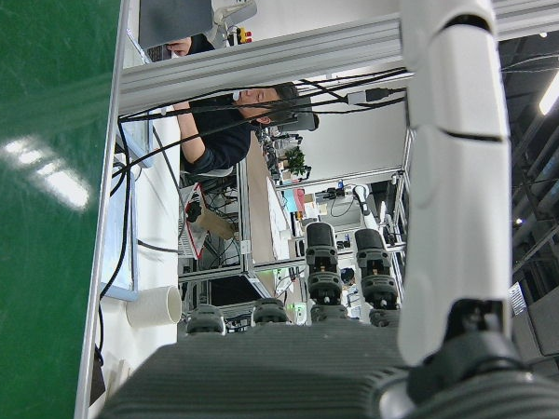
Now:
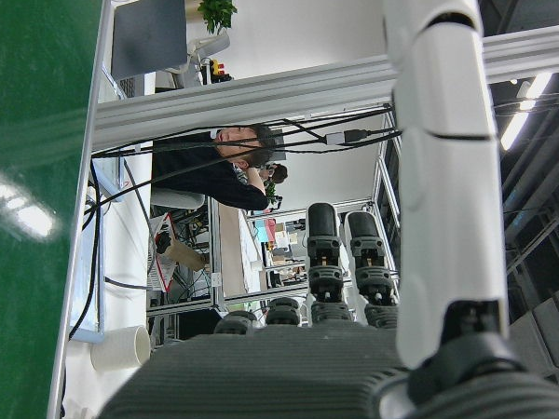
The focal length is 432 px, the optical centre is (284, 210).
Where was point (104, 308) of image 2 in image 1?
[138, 269]
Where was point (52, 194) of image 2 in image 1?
[82, 148]
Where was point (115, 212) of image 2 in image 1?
[146, 179]
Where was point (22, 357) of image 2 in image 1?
[60, 292]
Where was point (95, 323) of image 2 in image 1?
[129, 282]
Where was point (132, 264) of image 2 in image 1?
[163, 229]
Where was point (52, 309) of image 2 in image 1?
[85, 253]
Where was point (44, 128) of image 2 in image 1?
[72, 86]
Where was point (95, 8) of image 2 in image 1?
out of view
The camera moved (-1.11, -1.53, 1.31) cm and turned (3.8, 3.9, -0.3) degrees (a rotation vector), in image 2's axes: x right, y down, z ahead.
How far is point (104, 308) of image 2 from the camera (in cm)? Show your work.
Match in image 1: (138, 269)
Lens distortion: small
Without the rotation = (138, 269) rotated by (-3.8, -3.9, 0.3) degrees = (102, 300)
Disparity in y = 300 - 308 = -8 px, too small to triangulate
Depth ≈ 90.1 cm
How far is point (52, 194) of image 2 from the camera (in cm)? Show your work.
Match in image 1: (82, 148)
Lens distortion: small
Without the rotation = (82, 148) rotated by (-3.8, -3.9, 0.3) degrees = (47, 174)
Disparity in y = 174 - 194 = -20 px
Pixels from centre = 174 - 210 = -36 px
Depth = (focal length × move down - pixels from centre × move ahead) / disparity = (432 × (-1.53) - (-36) × 1.31) / (-20) = (-660.96 - (-47.16)) / (-20) = -613.8 / (-20) = 30.7 cm
